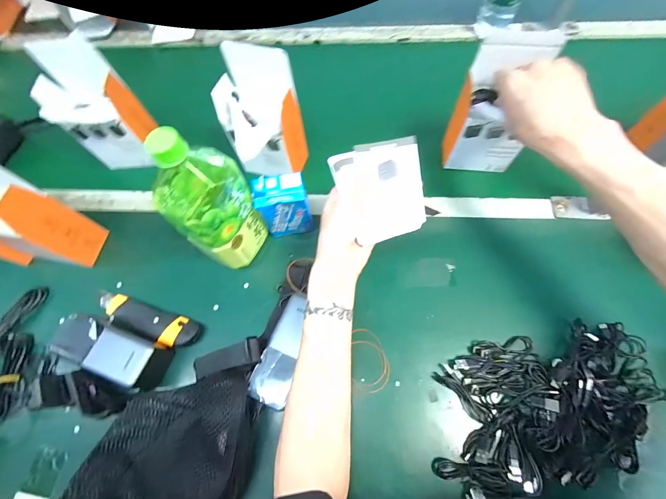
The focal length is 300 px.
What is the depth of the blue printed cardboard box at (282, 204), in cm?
42.2
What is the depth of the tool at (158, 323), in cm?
41.2
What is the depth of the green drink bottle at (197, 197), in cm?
36.2
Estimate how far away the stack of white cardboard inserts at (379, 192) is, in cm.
34.6
